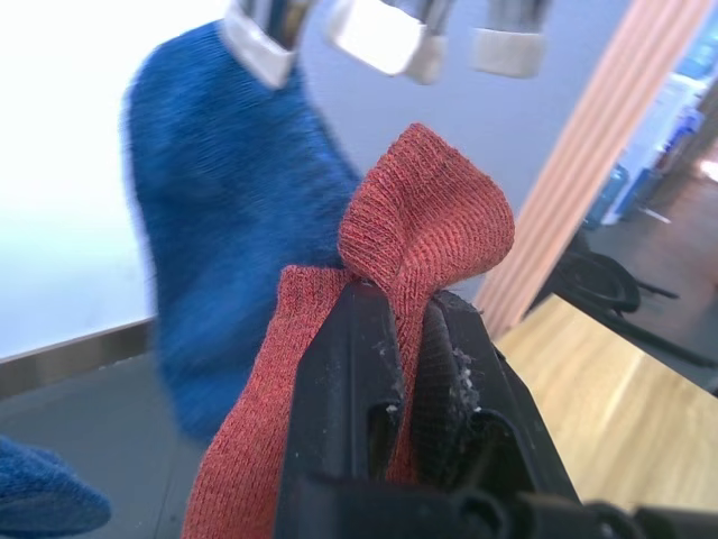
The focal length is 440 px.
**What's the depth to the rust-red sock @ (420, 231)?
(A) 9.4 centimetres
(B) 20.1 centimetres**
A

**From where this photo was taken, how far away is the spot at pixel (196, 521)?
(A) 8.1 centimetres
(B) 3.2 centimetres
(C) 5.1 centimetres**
A

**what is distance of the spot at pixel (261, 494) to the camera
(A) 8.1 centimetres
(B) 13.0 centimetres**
A

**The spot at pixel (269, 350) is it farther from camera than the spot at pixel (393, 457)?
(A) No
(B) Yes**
B

